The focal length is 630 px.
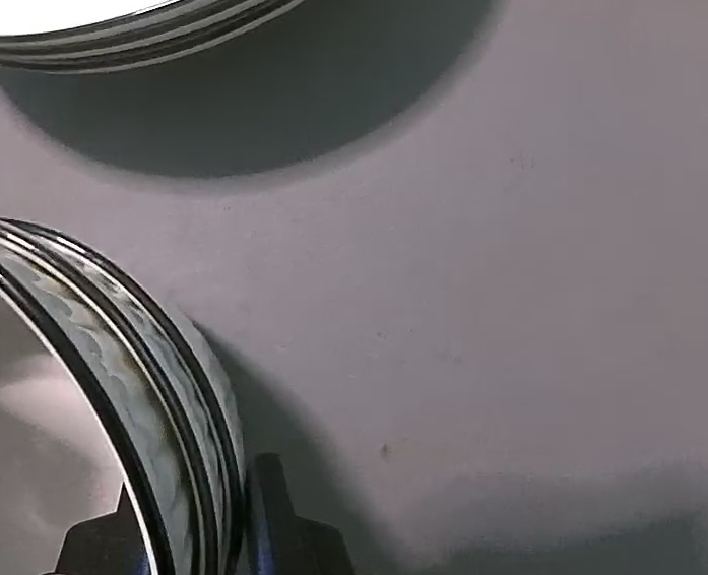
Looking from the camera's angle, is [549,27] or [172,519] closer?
[172,519]

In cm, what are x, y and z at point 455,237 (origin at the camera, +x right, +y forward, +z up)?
(2.8, 16.7, 1.3)

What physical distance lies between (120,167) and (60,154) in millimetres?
21

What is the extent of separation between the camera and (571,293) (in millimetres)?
166

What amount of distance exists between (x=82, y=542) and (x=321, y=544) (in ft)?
0.120

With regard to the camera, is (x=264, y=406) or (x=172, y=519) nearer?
(x=172, y=519)

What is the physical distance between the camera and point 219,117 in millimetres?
171

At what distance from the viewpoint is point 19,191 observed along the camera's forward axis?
17.1 centimetres

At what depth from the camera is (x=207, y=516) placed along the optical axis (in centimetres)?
9.5

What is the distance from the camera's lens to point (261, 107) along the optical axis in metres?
0.171

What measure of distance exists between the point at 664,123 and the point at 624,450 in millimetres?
95

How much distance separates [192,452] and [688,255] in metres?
0.149

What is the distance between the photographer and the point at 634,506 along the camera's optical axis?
16.4cm

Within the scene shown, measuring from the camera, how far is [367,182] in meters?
0.170

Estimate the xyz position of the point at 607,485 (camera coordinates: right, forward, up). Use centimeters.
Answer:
(7.6, 16.5, -5.4)

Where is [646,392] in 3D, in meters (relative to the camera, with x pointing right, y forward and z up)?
(0.086, 0.165, -0.028)

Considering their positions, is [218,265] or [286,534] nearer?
[286,534]

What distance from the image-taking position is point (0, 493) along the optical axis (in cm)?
13.9

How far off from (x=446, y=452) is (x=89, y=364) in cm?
11.2

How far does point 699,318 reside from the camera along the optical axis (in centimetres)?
16.6

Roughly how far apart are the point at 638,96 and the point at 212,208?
0.133m
